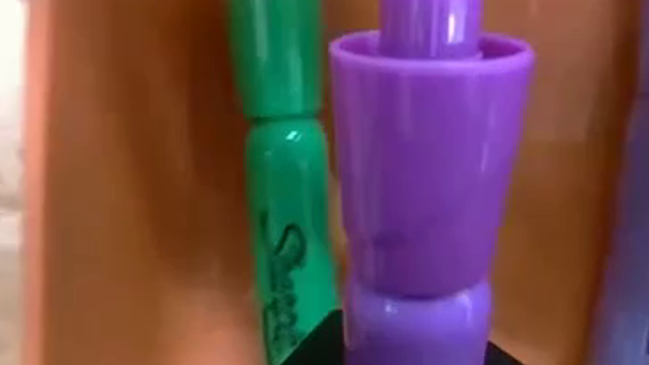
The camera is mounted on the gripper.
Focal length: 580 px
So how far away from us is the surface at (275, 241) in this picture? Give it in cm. 11.3
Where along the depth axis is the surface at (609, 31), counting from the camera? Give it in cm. 11.8
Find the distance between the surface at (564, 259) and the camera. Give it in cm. 12.7
